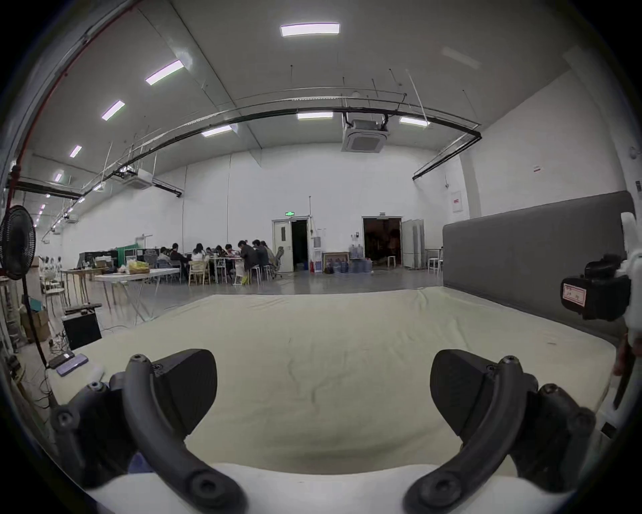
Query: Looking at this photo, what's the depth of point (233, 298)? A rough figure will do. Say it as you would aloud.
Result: four feet
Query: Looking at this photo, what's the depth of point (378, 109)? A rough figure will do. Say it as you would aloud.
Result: ten feet
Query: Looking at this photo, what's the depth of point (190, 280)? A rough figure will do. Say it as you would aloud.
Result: fifteen feet
